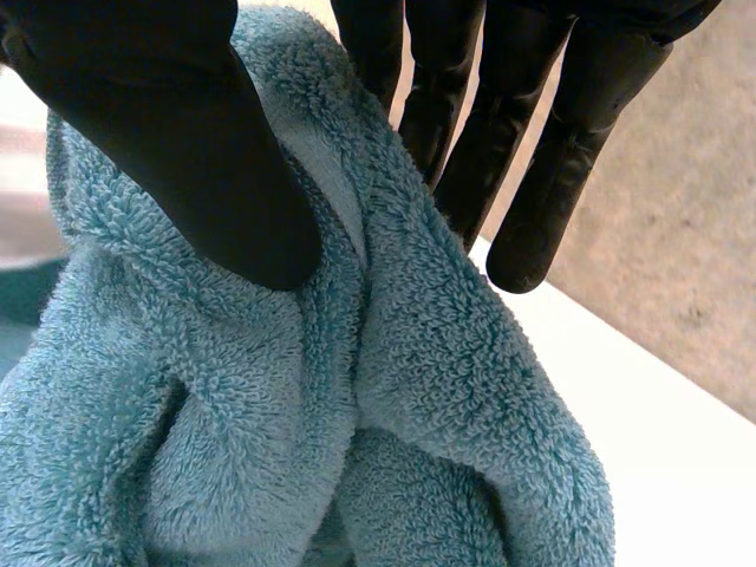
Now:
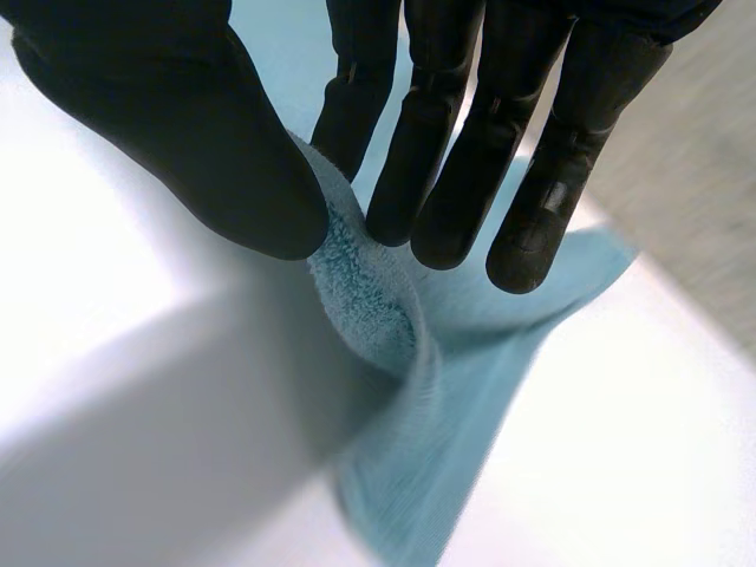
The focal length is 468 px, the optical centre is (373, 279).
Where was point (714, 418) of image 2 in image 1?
out of view
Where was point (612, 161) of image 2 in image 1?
[723, 338]
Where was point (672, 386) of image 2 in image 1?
out of view
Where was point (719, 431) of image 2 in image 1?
out of view
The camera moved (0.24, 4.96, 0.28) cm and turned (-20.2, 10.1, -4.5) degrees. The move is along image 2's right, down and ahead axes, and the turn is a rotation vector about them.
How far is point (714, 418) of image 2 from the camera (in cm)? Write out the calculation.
Same point in image 1: out of view, so can't triangulate
Depth by eye ≈ 50.3 cm
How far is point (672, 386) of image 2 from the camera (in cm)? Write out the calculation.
Same point in image 1: out of view, so can't triangulate
Depth by eye ≈ 51.0 cm
